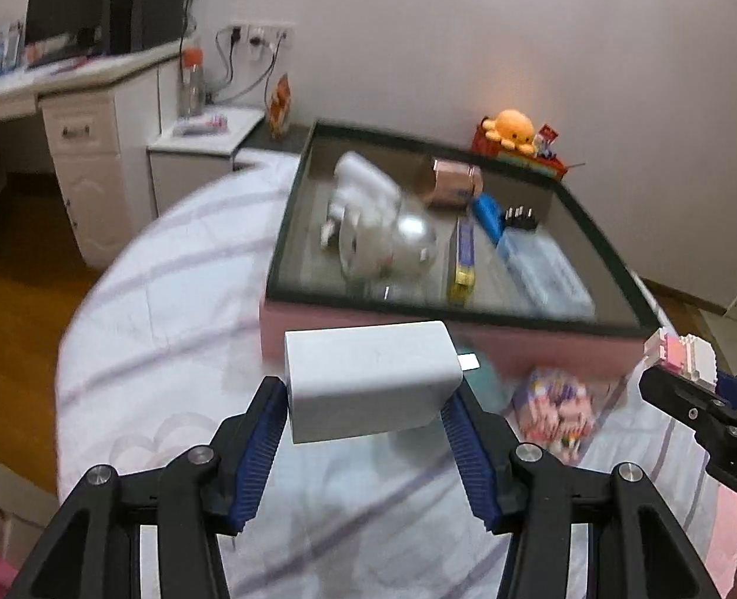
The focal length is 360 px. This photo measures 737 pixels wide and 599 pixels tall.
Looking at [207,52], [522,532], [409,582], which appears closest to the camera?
[522,532]

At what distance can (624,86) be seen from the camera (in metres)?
1.017

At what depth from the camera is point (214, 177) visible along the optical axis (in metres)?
0.999

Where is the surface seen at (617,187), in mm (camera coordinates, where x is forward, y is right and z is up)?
(1359, 1180, 519)

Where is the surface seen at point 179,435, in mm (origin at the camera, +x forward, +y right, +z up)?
(152, -92, -67)

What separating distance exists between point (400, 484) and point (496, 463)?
0.346 ft

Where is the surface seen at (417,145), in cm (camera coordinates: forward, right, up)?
(34.0, 5.0, 15.5)

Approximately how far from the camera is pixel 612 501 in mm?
57

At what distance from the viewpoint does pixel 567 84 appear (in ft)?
3.495

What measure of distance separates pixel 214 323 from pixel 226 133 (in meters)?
1.036

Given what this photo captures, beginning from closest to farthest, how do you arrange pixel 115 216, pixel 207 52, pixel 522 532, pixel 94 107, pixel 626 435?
pixel 522 532 → pixel 626 435 → pixel 94 107 → pixel 115 216 → pixel 207 52

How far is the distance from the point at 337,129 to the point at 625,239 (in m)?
1.868

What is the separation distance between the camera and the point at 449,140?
127.9 cm

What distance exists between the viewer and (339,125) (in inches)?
12.71

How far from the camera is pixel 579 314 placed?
239 millimetres

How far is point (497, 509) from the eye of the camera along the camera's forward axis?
0.204 ft

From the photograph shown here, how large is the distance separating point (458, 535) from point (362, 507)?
5.1 cm

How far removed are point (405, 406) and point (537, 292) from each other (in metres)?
0.177

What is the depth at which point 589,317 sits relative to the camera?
0.791 feet

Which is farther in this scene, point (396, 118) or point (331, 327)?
point (396, 118)

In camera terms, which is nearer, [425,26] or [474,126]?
[425,26]

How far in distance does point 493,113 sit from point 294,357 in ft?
4.596

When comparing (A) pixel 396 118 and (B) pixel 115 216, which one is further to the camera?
(A) pixel 396 118
